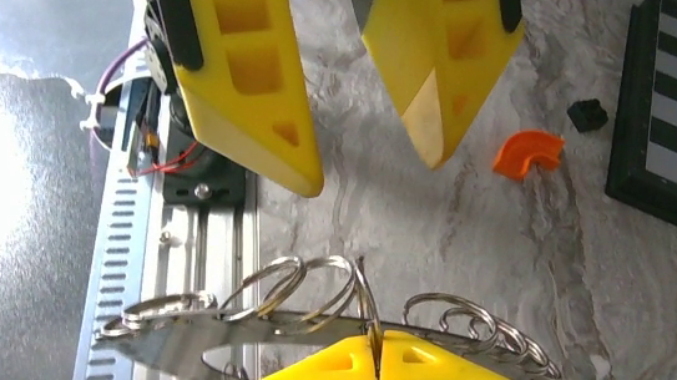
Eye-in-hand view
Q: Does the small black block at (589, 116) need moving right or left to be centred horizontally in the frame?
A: Left.
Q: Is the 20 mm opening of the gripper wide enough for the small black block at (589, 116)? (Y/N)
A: N.
